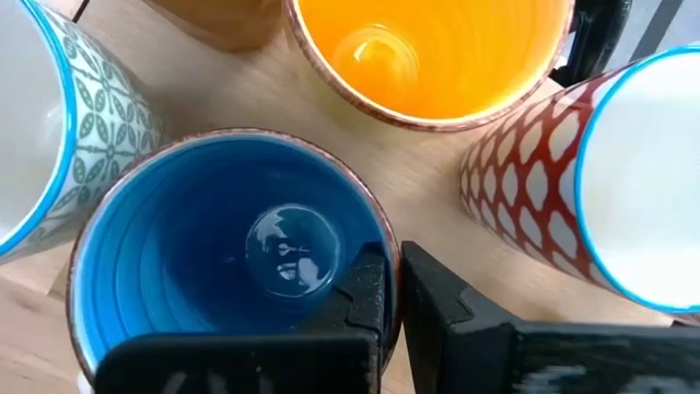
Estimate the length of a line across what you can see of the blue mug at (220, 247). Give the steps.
True size ≈ 8.0 cm
Opposite edges: (71, 264), (390, 228)
Size in pixels = √((390 − 71)² + (264 − 228)²) = 321 px
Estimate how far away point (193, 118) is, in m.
0.19
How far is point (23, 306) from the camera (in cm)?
21.9
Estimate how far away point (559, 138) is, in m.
0.12
